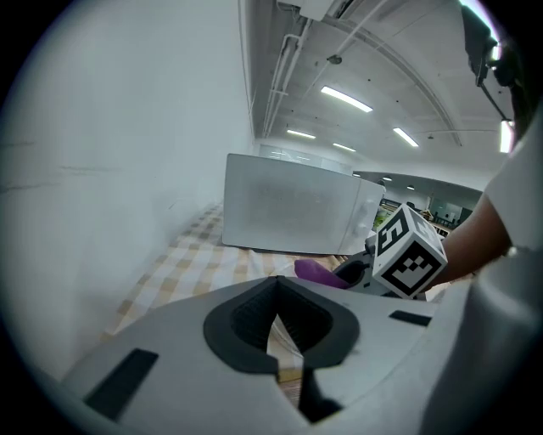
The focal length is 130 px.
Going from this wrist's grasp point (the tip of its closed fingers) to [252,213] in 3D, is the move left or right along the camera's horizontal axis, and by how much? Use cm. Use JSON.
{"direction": "left", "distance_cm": 6.2}

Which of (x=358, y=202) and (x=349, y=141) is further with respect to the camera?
(x=349, y=141)

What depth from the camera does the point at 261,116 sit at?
3.569 m

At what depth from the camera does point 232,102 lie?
100.2 centimetres

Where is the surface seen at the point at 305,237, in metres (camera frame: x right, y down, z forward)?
(0.092, 0.065, 0.354)

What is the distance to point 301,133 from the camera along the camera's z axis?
4643 millimetres

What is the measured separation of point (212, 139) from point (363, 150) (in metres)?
6.273

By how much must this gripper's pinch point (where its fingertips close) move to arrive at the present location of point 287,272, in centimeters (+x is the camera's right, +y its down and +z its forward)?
(2.6, 8.8, 18.6)

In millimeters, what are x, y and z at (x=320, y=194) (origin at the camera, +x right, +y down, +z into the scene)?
(121, -53, 317)

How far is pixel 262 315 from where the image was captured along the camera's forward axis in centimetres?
7.7

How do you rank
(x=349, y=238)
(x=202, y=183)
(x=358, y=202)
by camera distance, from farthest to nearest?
(x=202, y=183)
(x=349, y=238)
(x=358, y=202)

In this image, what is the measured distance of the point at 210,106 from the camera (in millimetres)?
594

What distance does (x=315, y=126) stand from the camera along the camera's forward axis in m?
4.434

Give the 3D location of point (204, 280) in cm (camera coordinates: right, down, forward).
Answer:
(-14.1, 13.6, 22.8)

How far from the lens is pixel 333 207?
330 millimetres

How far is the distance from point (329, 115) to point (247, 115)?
321.3cm

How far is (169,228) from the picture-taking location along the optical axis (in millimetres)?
427

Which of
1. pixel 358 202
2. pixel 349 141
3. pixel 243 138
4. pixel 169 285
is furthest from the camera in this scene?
pixel 349 141

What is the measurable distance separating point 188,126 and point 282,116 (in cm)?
520.0

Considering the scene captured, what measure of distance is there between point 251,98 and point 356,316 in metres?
2.911

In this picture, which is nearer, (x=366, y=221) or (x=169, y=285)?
(x=169, y=285)

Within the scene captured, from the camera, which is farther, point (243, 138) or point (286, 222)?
point (243, 138)

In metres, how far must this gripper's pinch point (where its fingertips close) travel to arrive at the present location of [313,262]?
0.147

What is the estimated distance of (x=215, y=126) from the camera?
748 mm

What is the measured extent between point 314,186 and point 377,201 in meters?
0.216

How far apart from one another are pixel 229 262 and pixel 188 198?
46.8 cm

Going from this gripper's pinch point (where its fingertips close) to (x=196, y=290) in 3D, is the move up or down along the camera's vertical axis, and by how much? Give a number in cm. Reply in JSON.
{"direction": "down", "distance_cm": 9.1}
